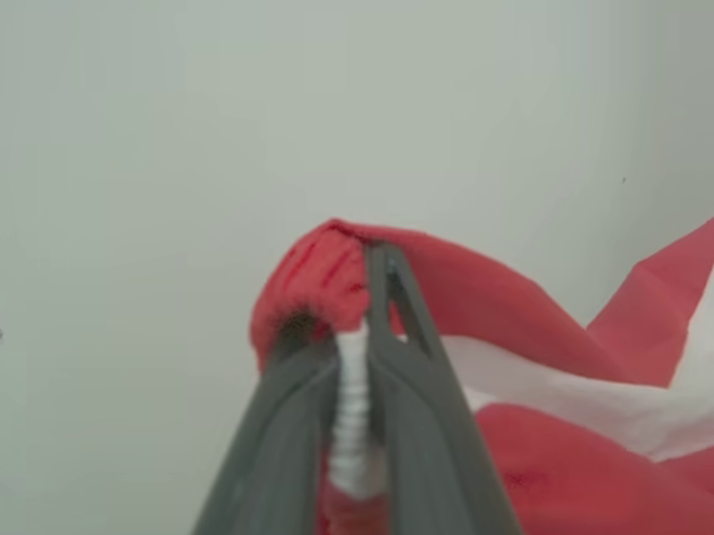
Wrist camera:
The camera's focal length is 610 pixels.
Compute the norm of the vector from the surface at x=308, y=184 to the surface at x=223, y=395.
A) 0.034 m
B) 0.158 m
C) 0.073 m
B
As seen in the photo, which lies farther from the camera: the surface at x=138, y=203 or the surface at x=308, y=184?
A) the surface at x=138, y=203
B) the surface at x=308, y=184
B
How far is the surface at x=8, y=331 from me, looking through this camera?
A) 0.329 m
B) 0.581 m
A
farther from camera: the surface at x=464, y=36 or the surface at x=75, y=191?
A) the surface at x=75, y=191
B) the surface at x=464, y=36
B
Compute the depth of the surface at x=223, y=395 in camera coordinates.
A) 0.198 m
B) 0.416 m
B
Can you measure the surface at x=464, y=36 to the surface at x=8, y=331?
A) 1.376 m
B) 0.720 m
C) 0.198 m
D) 0.377 m
D
Say whether the surface at x=210, y=316 is located less than 0.2 m from the camera that shot this.
A) No
B) Yes
A
